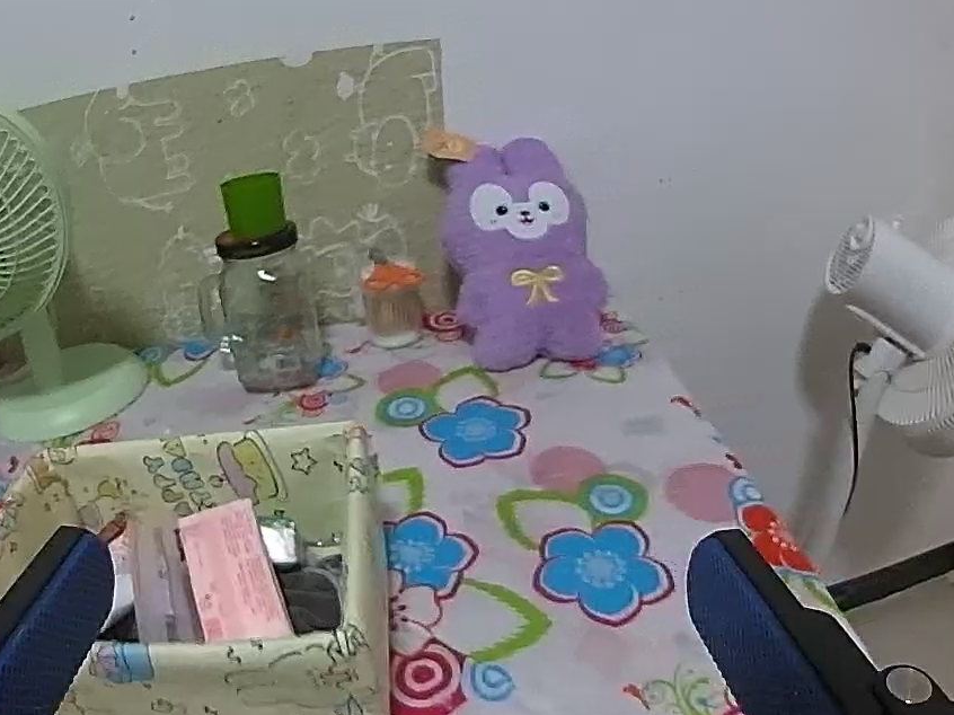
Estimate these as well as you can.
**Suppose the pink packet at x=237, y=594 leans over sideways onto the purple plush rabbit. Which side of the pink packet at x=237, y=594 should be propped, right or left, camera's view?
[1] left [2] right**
2

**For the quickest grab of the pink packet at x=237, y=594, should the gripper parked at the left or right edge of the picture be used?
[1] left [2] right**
1

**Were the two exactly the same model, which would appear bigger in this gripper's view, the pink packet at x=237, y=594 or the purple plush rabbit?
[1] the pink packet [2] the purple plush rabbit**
1

